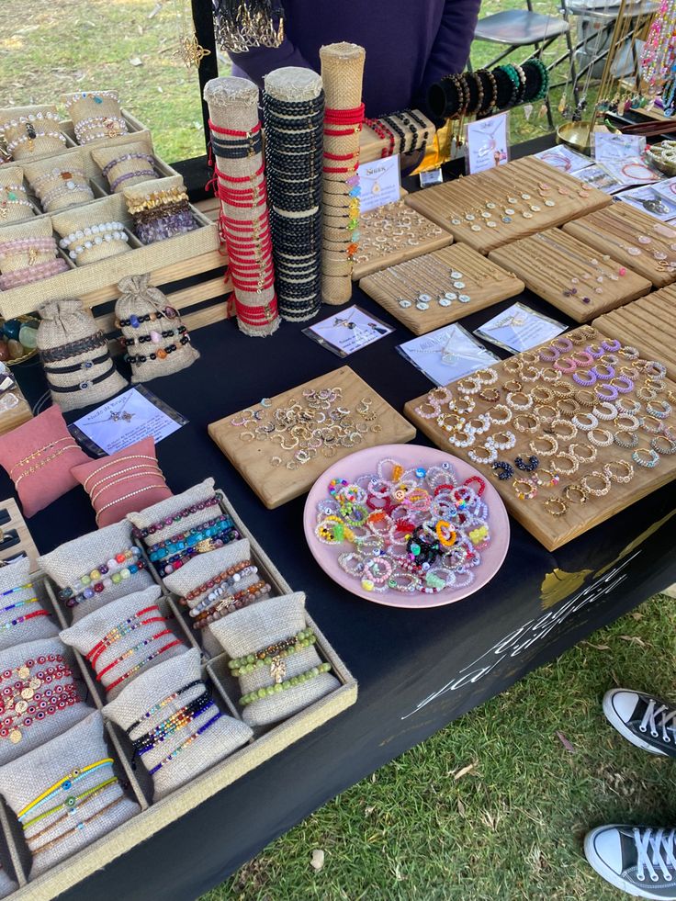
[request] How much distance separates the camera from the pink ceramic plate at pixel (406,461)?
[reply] Looks like 88.7 centimeters.
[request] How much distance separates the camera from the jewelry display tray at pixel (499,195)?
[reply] Looks like 129.9 centimeters.
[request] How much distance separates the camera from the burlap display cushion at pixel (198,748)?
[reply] Looks like 64.9 centimeters.
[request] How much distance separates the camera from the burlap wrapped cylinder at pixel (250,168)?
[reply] Looks like 90.4 centimeters.
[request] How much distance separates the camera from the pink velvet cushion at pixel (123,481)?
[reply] Looks like 82.6 centimeters.
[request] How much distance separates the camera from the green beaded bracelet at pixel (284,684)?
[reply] Looks like 68.0 centimeters.
